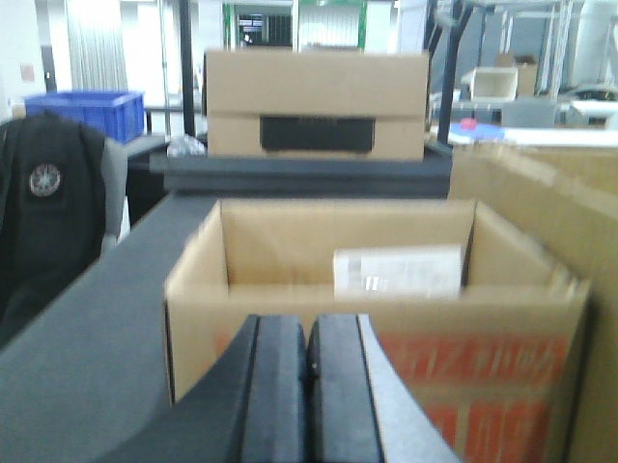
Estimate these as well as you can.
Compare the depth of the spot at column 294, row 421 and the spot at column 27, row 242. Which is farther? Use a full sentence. Comparing the spot at column 294, row 421 with the spot at column 27, row 242, the object at greater depth is the spot at column 27, row 242.
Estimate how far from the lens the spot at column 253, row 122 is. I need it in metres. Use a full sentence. The distance between the camera and the spot at column 253, row 122 comes out to 1.003 m.
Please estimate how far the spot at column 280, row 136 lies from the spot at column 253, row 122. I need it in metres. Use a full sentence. The spot at column 253, row 122 lies at a distance from the spot at column 280, row 136 of about 0.064 m.
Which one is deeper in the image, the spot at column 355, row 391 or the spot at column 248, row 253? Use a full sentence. Of the spot at column 248, row 253 and the spot at column 355, row 391, the more remote from the camera is the spot at column 248, row 253.
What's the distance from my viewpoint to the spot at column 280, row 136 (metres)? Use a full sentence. The depth at the spot at column 280, row 136 is 1.018 m.
